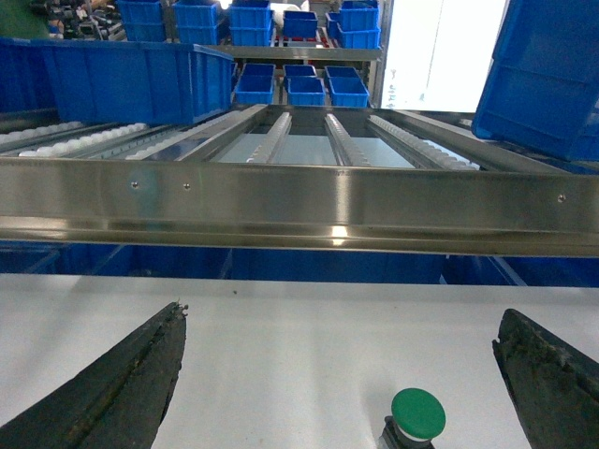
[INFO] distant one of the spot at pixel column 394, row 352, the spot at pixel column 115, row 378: The spot at pixel column 394, row 352
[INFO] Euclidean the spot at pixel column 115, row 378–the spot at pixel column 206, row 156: 17.5 in
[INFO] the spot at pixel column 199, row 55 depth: 33.5 in
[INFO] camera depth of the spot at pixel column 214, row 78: 38.7 in
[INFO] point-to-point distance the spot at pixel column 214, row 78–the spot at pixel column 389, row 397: 35.6 in
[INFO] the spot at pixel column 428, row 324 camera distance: 17.7 in
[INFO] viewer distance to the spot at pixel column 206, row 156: 19.1 in
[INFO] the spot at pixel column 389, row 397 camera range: 14.2 in
